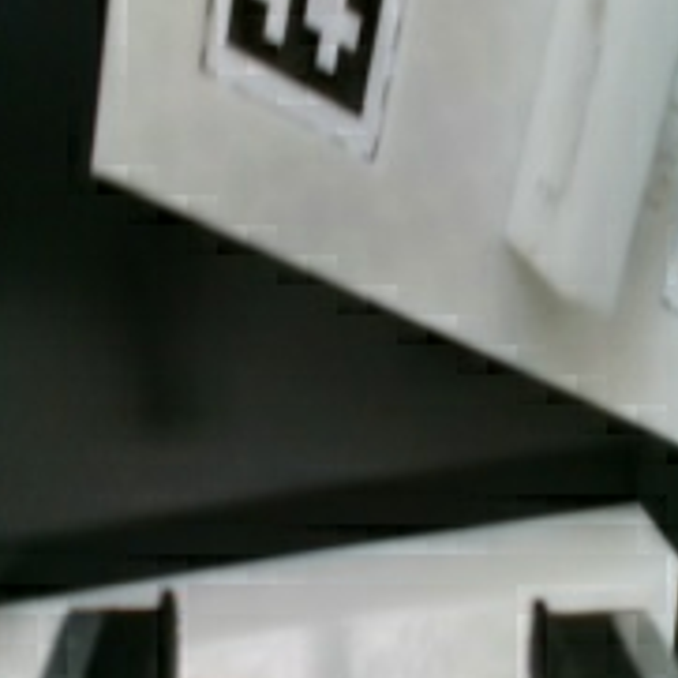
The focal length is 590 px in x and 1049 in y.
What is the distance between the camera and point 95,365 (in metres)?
0.098

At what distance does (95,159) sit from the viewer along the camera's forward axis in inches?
3.14

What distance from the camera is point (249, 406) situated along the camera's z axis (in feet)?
0.340

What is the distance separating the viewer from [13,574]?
103 millimetres

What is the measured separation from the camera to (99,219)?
0.094 m

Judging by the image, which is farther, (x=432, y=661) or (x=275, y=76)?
(x=432, y=661)

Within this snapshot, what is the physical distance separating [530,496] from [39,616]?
89 millimetres

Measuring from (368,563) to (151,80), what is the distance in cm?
5.9

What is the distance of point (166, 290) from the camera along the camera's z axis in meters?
0.097

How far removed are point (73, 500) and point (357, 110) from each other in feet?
0.206

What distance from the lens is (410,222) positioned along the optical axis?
88 mm

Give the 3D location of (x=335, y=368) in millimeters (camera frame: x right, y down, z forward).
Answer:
(-1, 3, 104)

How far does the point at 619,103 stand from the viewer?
2.82 inches

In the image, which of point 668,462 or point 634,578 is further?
point 668,462

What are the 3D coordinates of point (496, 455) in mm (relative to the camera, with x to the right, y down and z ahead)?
(29, 12, 112)

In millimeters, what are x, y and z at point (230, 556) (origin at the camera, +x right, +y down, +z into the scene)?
(-20, 23, 109)

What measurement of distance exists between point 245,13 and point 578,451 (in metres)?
0.077

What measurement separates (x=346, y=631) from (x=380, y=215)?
0.040 m

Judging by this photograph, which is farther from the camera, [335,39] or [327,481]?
[327,481]

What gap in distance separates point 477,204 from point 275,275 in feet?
0.110

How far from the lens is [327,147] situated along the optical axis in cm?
8.4
